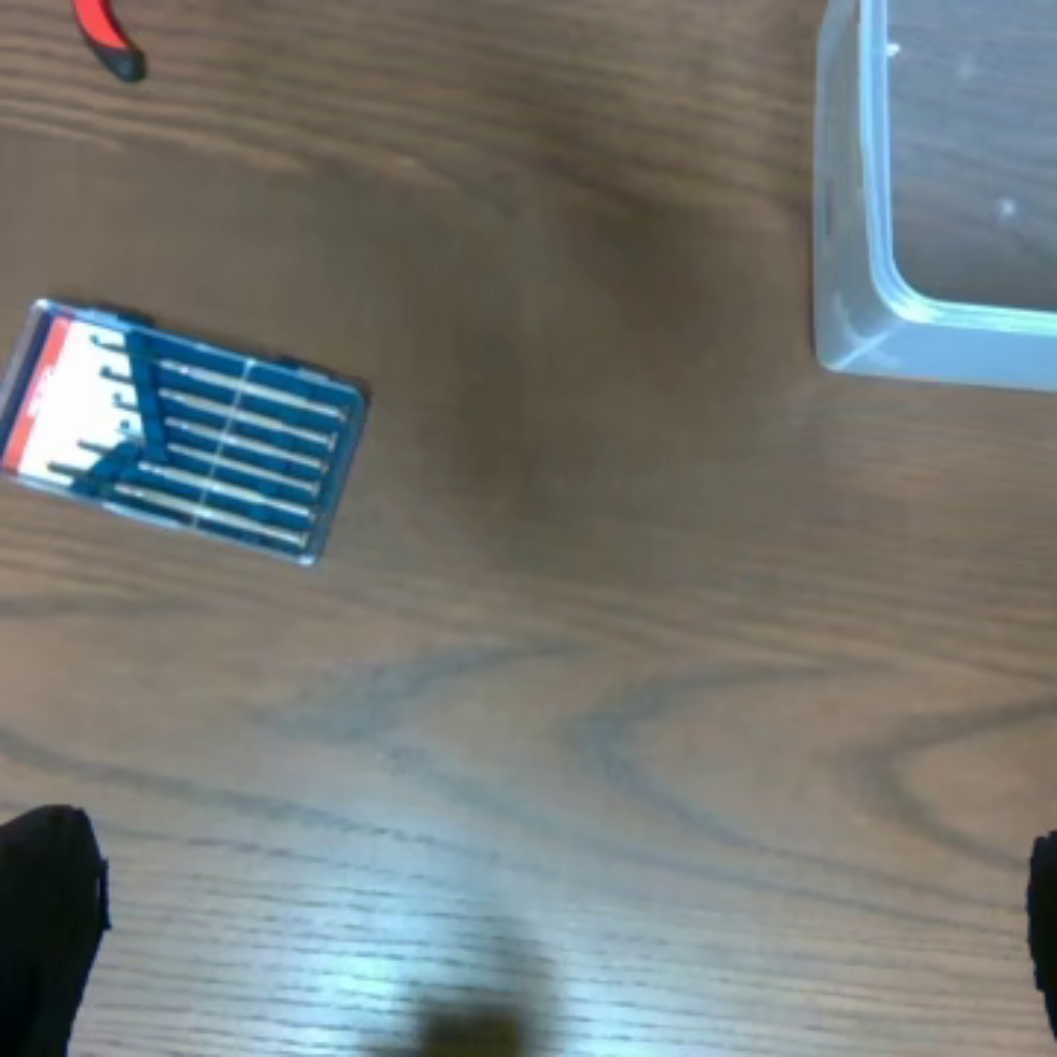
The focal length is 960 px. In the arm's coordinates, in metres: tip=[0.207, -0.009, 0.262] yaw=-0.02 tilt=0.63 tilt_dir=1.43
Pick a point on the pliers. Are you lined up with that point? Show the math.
Pliers: at (124, 60)
Going straight down, the gripper lands at: (507, 736)
Gap right in the picture ≈ -0.160 m
Gap up in the picture ≈ 0.266 m
Picture right, in the arm's axes = (cos(yaw), sin(yaw)) = (cos(-0.02), sin(-0.02)) = (1.000, -0.020)
Picture up, in the arm's axes = (-sin(yaw), cos(yaw)) = (0.020, 1.000)
Move = gap right × picture right + gap up × picture up = -0.160 × (1.000, -0.020) + 0.266 × (0.020, 1.000) = (-0.155, 0.269) m
New position = tip + move = (0.207, -0.009) + (-0.155, 0.269) = (0.052, 0.260) m
Distance to move = √((-0.155)² + 0.269²) = 0.310 m
Lined up (within 0.02 m)? 0.310 ≥ 0.02, so no
